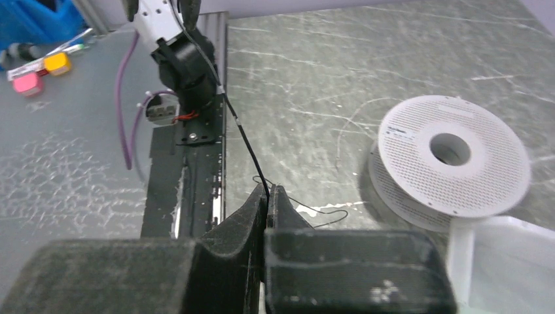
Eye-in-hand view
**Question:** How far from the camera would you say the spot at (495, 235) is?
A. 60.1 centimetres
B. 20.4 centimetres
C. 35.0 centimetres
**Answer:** C. 35.0 centimetres

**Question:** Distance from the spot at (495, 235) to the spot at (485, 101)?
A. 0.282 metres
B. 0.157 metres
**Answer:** A. 0.282 metres

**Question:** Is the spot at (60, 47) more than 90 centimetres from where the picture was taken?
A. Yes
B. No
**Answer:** B. No

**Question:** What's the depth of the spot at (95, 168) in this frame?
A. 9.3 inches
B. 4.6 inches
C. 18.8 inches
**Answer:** C. 18.8 inches

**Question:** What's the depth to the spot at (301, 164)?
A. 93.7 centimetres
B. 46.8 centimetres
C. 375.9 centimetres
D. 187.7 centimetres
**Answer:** B. 46.8 centimetres

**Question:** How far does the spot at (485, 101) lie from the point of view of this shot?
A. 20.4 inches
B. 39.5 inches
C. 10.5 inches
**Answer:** A. 20.4 inches

